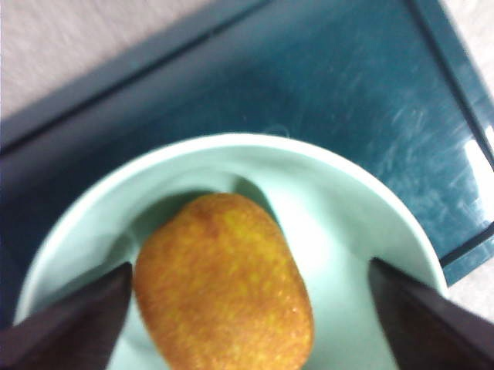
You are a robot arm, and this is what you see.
Relative to the jaws, the side-to-side position of the yellow-brown fruit is 0.010 m to the left.
